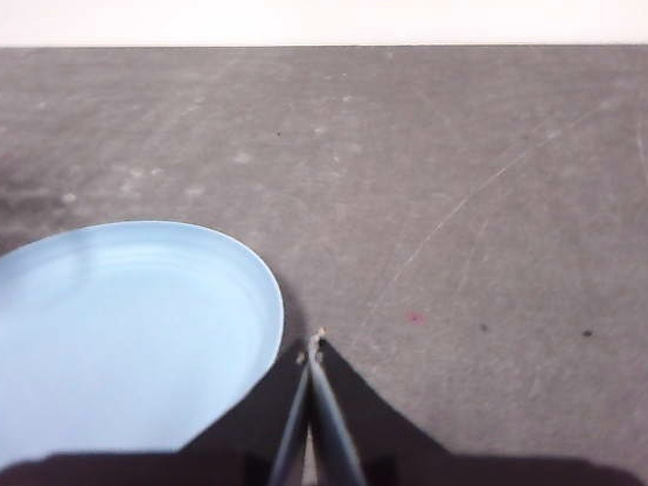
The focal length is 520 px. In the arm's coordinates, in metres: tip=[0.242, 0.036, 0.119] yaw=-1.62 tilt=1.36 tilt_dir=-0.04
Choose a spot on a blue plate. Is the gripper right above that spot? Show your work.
Blue plate: at (110, 338)
Spot straight below the gripper: below the image
Offset right in the image: about -0.117 m
Offset up in the image: about 0.124 m
Image right, in the arm's axes = (cos(yaw), sin(yaw)) = (cos(-1.62), sin(-1.62)) = (-0.049, -0.999)
Image up, in the arm's axes = (-sin(yaw), cos(yaw)) = (0.999, -0.049)
Move = offset right * image right + offset up * image up = -0.117 * (-0.049, -0.999) + 0.124 * (0.999, -0.049) = (0.130, 0.111) m
Target = tip + move = (0.242, 0.036) + (0.130, 0.111) = (0.372, 0.147) m
Distance to move = sqrt(0.130^2 + 0.111^2) = 0.171 m
Lined up (within 0.02 m)? 0.171 >= 0.02, so no
